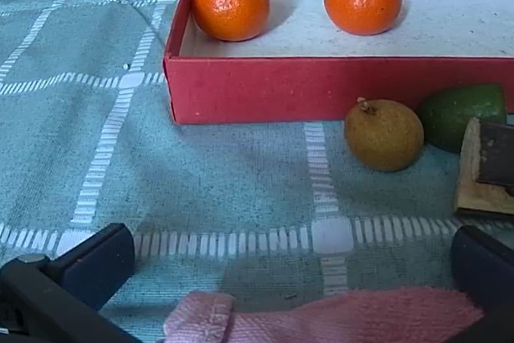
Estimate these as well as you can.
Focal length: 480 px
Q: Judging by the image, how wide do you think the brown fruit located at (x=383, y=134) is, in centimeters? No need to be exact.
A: Roughly 3 centimeters.
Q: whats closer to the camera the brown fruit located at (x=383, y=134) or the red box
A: The brown fruit is closest.
